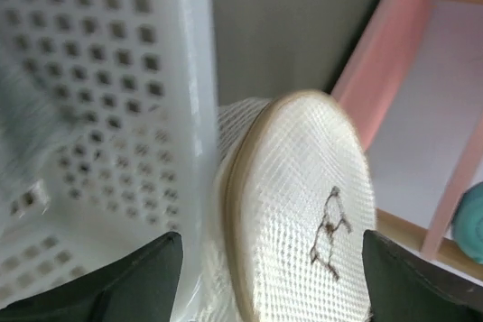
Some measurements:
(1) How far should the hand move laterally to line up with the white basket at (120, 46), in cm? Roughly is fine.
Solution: left: 6
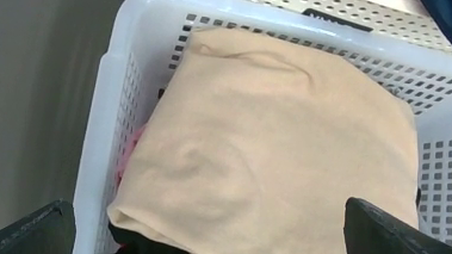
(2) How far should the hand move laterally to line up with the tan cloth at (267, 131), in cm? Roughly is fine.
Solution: right: 4
